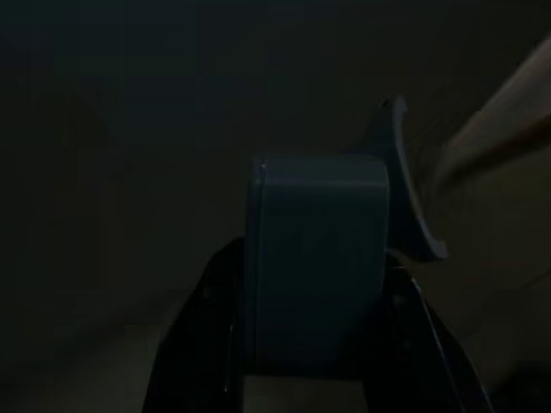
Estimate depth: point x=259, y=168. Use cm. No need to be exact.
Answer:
Maybe 9 cm.
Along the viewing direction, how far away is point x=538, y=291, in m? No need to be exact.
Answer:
Looks like 0.83 m.
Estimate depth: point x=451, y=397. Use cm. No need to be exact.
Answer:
I'd say 6 cm.
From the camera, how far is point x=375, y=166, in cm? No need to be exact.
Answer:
9 cm, roughly.
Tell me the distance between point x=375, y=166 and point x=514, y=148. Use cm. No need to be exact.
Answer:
Roughly 87 cm.
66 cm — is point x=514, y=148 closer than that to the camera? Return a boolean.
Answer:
false
